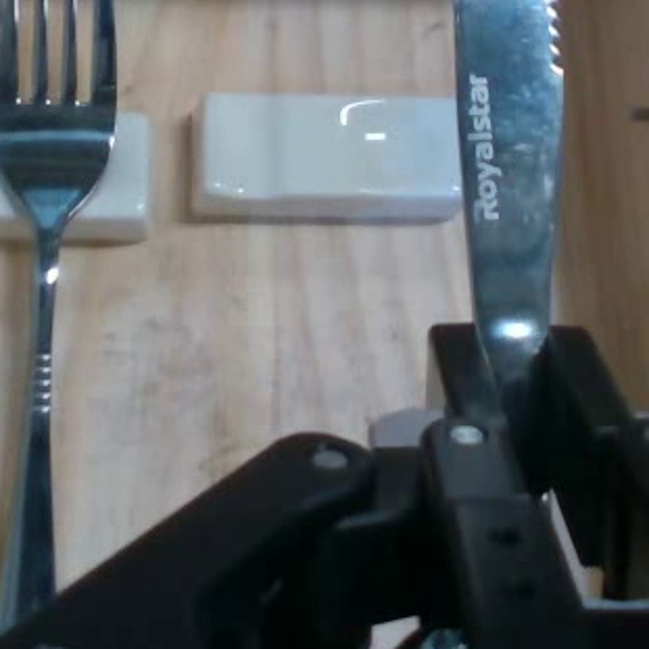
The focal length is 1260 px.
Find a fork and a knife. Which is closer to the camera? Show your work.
Fork: at (51, 211), depth ~ 32.8 cm
Knife: at (508, 109), depth ~ 18.1 cm
Depths: 18.1 < 32.8
Closer: knife
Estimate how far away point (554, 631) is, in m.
0.10
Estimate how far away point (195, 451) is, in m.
0.33
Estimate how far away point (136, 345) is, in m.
0.34
